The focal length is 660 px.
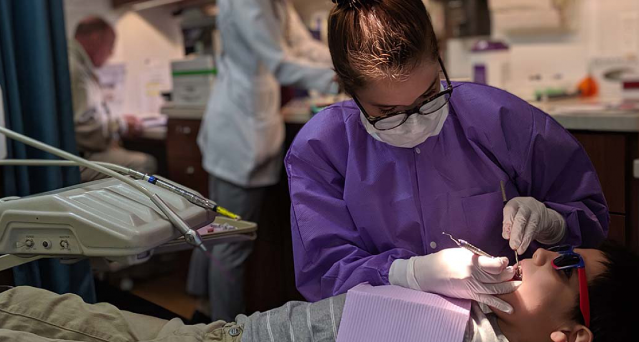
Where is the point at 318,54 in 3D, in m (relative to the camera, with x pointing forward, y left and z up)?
(2.78, 0.00, 0.49)

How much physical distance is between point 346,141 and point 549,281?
1.34ft

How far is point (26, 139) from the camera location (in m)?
1.12

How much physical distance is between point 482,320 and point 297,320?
0.29 meters

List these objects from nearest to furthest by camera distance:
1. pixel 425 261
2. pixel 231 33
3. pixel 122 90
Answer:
1. pixel 425 261
2. pixel 231 33
3. pixel 122 90

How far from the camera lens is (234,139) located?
233 cm

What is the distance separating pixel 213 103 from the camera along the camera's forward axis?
2417 mm

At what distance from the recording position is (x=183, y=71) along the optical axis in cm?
298

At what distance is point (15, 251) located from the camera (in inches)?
40.0

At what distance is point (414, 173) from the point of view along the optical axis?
1.12m

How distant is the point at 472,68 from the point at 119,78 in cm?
215

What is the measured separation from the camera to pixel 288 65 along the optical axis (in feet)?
7.11

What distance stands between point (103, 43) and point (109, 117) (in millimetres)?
519

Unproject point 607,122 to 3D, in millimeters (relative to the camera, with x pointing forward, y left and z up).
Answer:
(1579, -685, 115)

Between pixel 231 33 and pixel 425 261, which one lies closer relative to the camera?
pixel 425 261

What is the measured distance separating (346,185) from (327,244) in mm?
106

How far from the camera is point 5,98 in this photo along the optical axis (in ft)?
4.82

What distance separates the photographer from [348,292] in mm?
1023

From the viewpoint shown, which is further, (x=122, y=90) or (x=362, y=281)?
(x=122, y=90)

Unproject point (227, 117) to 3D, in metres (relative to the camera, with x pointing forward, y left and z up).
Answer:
(2.35, 0.33, 0.19)

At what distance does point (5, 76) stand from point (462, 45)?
2.02 meters

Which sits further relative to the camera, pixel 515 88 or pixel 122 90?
pixel 122 90

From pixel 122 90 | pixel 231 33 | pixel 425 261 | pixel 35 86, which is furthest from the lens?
pixel 122 90
